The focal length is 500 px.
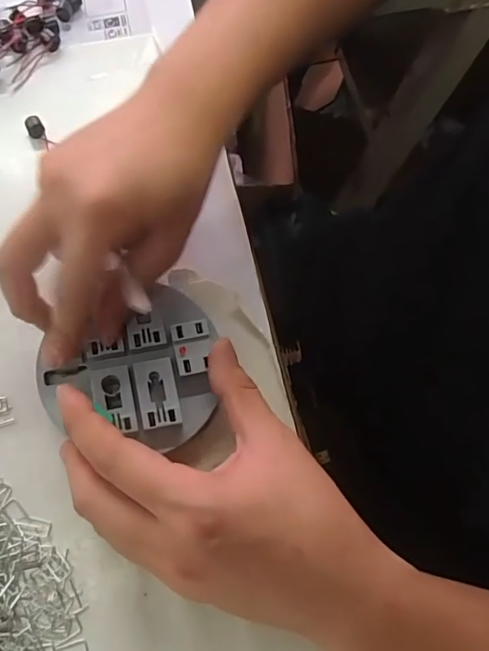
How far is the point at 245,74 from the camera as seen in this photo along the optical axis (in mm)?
276

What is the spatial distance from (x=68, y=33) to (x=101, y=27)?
25 millimetres

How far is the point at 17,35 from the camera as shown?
0.351m

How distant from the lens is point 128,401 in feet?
0.846

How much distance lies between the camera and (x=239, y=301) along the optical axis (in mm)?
308

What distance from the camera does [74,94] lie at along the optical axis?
1.139ft

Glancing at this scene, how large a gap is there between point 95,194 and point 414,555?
0.946ft

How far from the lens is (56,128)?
329 millimetres

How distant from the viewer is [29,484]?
252 millimetres

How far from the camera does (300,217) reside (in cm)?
55.2

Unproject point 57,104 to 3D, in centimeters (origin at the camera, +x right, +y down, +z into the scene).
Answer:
(-13.6, -15.6, 33.9)

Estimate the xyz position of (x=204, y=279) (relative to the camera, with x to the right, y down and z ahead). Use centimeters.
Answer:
(-3.0, -2.8, 31.1)

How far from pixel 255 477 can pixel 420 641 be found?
0.305ft

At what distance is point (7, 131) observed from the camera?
1.074ft

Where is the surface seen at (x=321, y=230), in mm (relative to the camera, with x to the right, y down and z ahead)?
(67, -95, 533)
